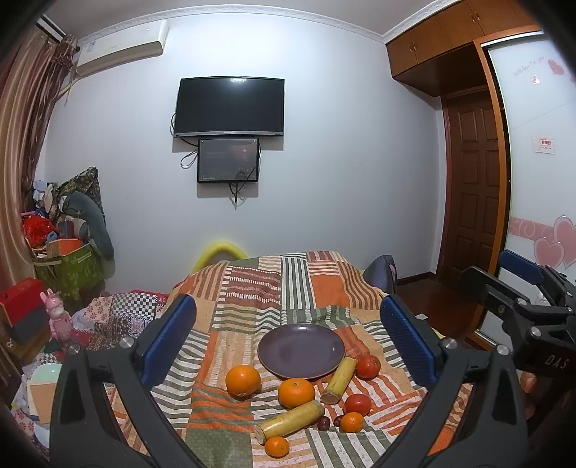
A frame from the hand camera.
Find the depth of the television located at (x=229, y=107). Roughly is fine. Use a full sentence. The television located at (x=229, y=107) has a depth from the camera of 124 centimeters.
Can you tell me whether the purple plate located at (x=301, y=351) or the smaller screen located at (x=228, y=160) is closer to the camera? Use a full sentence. Of the purple plate located at (x=301, y=351) and the smaller screen located at (x=228, y=160), nearest the camera position is the purple plate.
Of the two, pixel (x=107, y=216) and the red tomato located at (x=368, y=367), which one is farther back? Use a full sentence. Comparing how far pixel (x=107, y=216) and the red tomato located at (x=368, y=367) are from the camera, the farther is pixel (x=107, y=216).
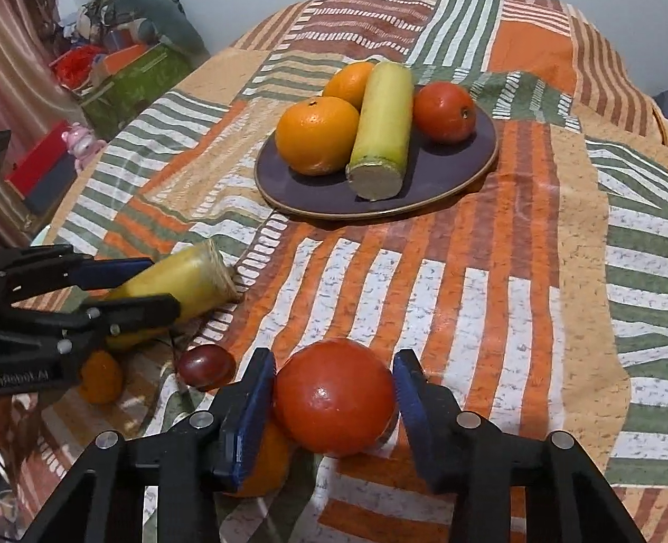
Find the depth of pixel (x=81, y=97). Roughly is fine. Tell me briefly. Pixel (x=81, y=97) has a depth from the camera of 105 centimeters.
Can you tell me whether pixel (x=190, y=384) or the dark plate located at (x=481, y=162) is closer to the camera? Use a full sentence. Of pixel (x=190, y=384) and the dark plate located at (x=481, y=162), nearest the camera position is pixel (x=190, y=384).
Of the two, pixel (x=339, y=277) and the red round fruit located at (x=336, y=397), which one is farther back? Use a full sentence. Comparing how far pixel (x=339, y=277) and the red round fruit located at (x=336, y=397) are from the camera, the farther is pixel (x=339, y=277).
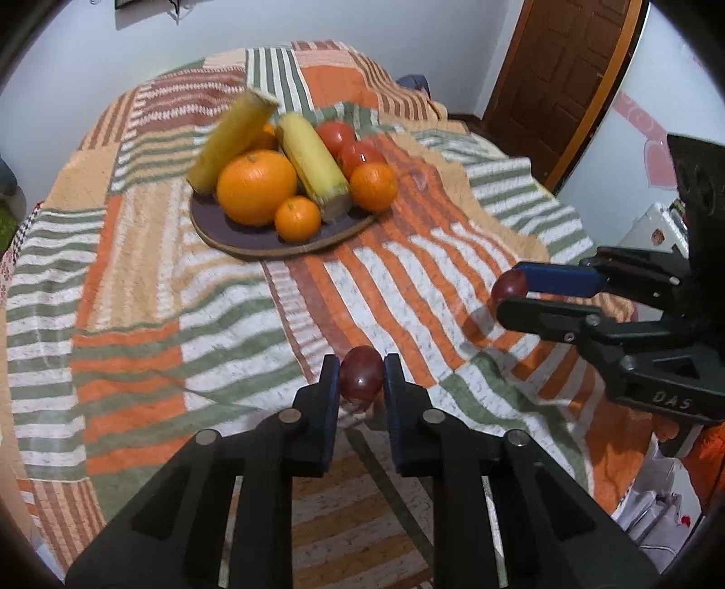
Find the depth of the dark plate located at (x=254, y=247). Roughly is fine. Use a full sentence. The dark plate located at (x=254, y=247) has a depth from the camera of 19 centimeters.
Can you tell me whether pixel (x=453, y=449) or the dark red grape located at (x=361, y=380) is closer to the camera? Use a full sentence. Of pixel (x=453, y=449) and the dark red grape located at (x=361, y=380), nearest the camera position is pixel (x=453, y=449).
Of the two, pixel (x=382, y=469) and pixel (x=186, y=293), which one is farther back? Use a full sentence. Comparing how far pixel (x=382, y=469) and pixel (x=186, y=293) are from the camera, the farther is pixel (x=186, y=293).
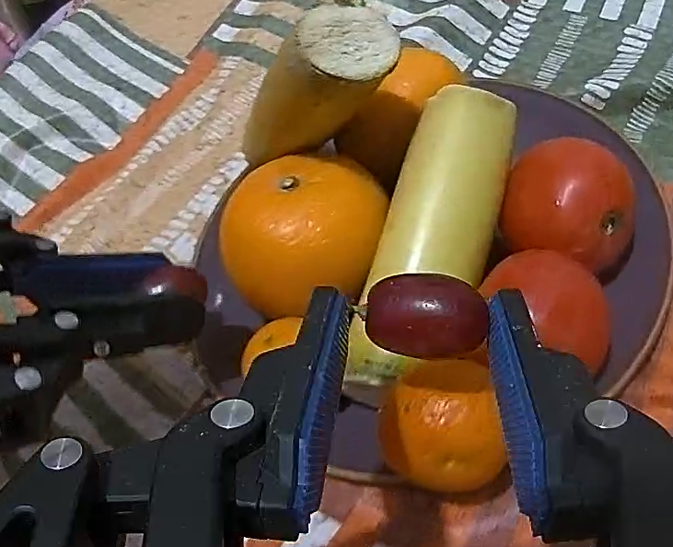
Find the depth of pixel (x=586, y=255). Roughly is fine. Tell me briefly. Pixel (x=586, y=255) has a depth from the camera of 17 centimeters.
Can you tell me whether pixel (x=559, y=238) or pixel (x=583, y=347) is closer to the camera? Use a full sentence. Of pixel (x=559, y=238) and pixel (x=583, y=347), nearest the camera position is pixel (x=583, y=347).
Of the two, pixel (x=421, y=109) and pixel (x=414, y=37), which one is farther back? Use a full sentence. Comparing how far pixel (x=421, y=109) and pixel (x=414, y=37) are from the camera, the farther is pixel (x=414, y=37).
